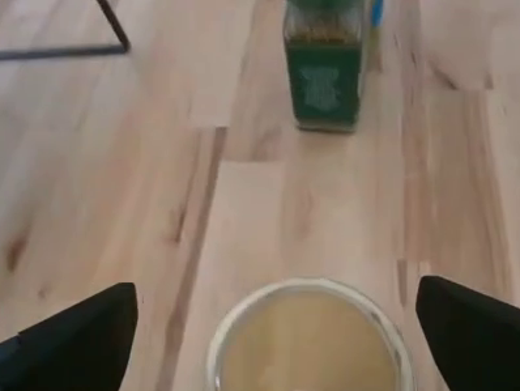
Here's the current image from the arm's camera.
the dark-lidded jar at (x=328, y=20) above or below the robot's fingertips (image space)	Above.
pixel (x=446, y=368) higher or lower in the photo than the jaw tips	Lower.
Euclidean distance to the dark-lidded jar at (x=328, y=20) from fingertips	16.1 centimetres.
